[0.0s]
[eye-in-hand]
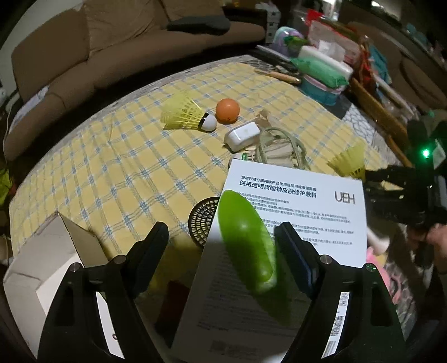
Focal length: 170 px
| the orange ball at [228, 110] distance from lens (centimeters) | 24.7 |
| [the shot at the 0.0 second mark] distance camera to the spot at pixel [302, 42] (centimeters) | 38.5 |
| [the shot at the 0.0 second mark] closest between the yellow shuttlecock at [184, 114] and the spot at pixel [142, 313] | spot at pixel [142, 313] |
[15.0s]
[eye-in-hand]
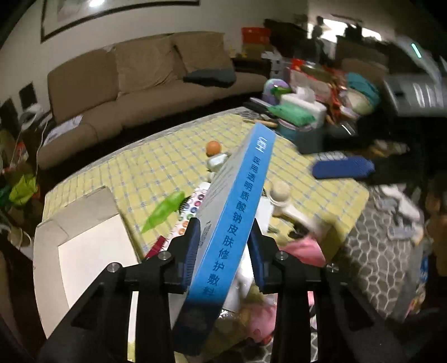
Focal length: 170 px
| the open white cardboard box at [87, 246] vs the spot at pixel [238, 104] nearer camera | open white cardboard box at [87, 246] |
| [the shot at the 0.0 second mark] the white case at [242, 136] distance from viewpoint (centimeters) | 21.1 |
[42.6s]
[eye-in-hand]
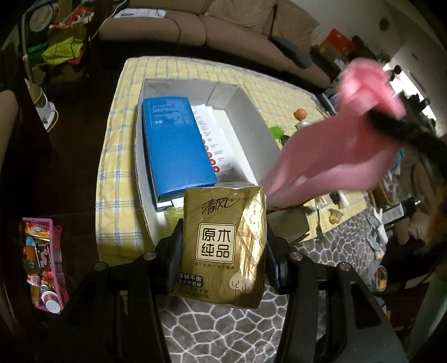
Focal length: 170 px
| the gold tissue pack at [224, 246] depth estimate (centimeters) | 9.0 |
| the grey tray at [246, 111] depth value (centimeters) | 31.7 |
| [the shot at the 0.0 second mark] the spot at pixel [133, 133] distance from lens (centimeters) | 24.9 |
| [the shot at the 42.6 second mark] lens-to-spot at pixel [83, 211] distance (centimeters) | 51.6 |
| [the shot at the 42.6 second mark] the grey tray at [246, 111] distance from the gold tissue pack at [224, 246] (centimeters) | 28.7 |
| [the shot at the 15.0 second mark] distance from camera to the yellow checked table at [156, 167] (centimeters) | 39.6 |
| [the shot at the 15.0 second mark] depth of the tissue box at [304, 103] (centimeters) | 50.4 |
